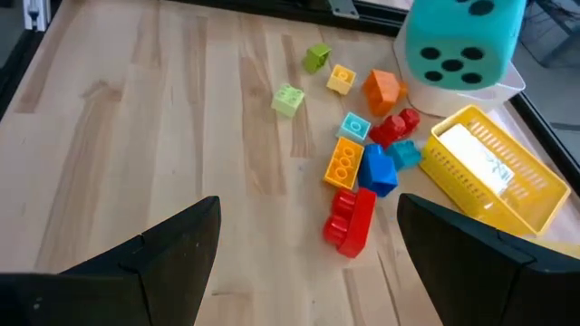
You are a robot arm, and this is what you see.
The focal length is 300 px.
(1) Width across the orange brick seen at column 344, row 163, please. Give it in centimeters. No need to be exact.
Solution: ~3cm
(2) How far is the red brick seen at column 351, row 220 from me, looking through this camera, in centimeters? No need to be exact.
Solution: ~29cm
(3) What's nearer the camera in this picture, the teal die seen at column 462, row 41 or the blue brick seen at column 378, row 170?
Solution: The teal die
